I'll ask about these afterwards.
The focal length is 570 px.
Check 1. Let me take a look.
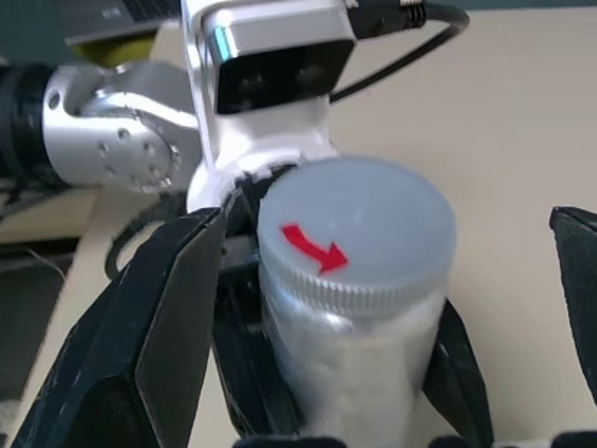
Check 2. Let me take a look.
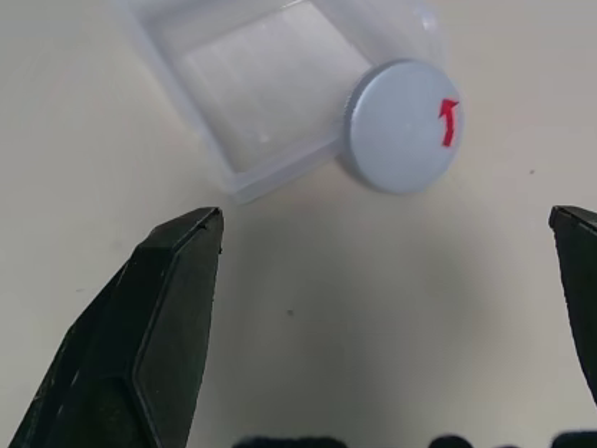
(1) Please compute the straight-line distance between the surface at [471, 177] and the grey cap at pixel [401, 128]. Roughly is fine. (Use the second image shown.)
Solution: About 4 cm apart.
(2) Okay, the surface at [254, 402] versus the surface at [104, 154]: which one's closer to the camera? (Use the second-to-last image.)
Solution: Looks like the surface at [254, 402].
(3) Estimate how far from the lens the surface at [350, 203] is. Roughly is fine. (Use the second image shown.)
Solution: That's 23 cm.
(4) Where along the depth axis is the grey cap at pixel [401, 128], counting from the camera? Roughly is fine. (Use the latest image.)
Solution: About 21 cm from the camera.
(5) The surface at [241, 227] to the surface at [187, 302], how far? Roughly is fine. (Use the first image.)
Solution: Somewhere around 10 cm.
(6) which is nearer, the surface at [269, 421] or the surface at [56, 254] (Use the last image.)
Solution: The surface at [269, 421] is closest.
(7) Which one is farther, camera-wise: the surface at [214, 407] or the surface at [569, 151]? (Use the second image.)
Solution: I'd go with the surface at [569, 151].
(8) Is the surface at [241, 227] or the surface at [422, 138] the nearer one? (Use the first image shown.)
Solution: The surface at [241, 227], by the look of it.
